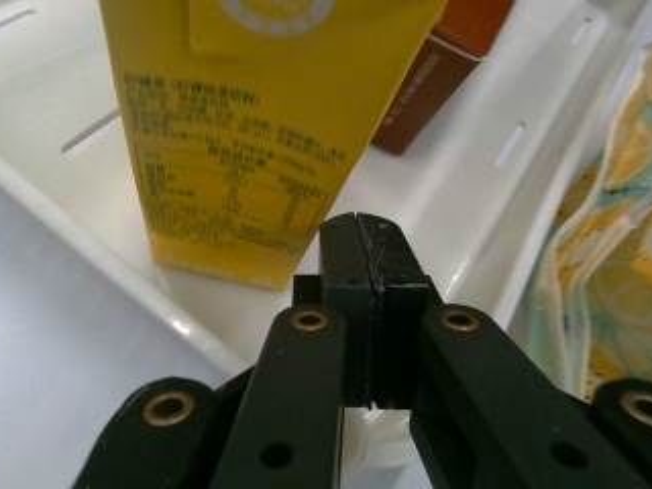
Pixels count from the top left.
depth of the spot at (198, 451):
0.051 meters.
camera depth of the spot at (265, 316):
0.136 meters.
pixel of the brown box:
(435, 70)
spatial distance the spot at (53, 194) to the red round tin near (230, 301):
No red round tin visible.
